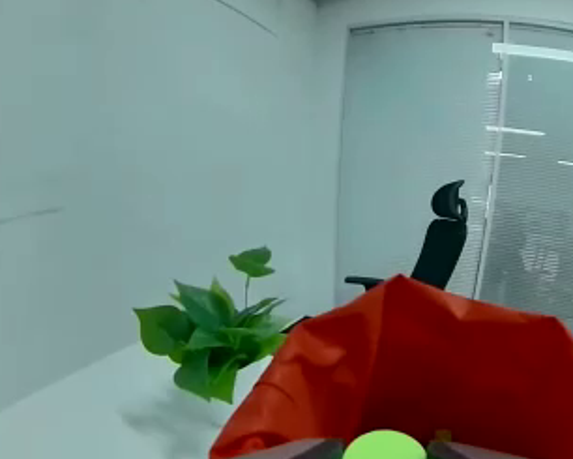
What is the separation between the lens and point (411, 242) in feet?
6.01

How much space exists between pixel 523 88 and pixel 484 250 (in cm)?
108.6

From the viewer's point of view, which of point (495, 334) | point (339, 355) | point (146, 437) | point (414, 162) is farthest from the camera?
point (414, 162)

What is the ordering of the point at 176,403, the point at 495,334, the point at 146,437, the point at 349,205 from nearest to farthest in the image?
the point at 495,334
the point at 146,437
the point at 176,403
the point at 349,205

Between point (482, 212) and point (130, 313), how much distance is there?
6.580ft

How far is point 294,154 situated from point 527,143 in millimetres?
1558

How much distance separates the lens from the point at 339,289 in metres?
2.19

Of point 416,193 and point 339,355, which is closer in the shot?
point 339,355

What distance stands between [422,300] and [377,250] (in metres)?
1.92

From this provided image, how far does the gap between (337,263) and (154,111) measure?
1.54m

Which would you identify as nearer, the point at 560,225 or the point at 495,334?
the point at 495,334

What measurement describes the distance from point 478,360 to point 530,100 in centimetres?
200.3

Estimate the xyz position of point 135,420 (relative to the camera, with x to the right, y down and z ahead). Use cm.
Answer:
(-24.3, 25.6, 36.1)

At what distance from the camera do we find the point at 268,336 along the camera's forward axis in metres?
0.35

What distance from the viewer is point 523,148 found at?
53.17 inches

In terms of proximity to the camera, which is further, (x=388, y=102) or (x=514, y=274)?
(x=388, y=102)

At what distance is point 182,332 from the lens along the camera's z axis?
34.0 cm

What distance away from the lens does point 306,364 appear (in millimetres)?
152

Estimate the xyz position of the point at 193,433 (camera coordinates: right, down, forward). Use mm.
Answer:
(-145, 260, 332)

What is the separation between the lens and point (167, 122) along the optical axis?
1.39 meters

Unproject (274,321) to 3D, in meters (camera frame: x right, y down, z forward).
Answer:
(-0.020, 0.119, 0.371)

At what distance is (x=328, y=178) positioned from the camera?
2.15 meters

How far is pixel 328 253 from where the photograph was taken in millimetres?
2176
